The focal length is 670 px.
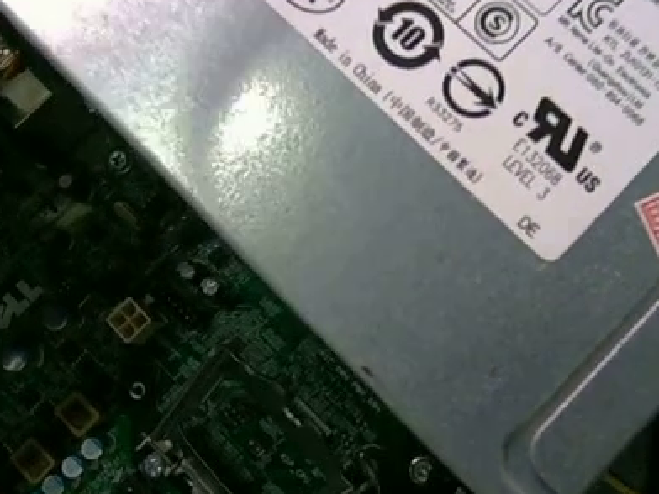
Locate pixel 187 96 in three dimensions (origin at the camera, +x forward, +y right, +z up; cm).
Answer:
(6.6, -1.4, 1.5)

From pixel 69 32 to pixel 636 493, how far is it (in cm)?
15.4

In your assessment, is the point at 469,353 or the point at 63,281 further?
the point at 63,281

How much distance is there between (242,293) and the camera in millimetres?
206

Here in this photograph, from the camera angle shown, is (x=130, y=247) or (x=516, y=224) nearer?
(x=516, y=224)

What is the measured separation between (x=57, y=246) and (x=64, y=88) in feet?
0.159

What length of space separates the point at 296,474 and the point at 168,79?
0.155 metres

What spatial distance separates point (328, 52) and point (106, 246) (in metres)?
0.162

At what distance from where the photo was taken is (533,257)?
2.39 inches

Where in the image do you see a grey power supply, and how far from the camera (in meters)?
(397, 93), 0.064 meters

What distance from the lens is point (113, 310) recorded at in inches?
8.12

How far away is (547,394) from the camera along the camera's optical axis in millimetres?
59

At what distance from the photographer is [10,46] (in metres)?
0.186

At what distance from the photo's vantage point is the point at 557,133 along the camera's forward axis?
0.203 feet

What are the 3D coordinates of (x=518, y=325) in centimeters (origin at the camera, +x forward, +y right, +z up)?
(6.0, 1.7, -0.7)

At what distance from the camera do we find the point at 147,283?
207 mm

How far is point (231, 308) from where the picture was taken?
0.206 m
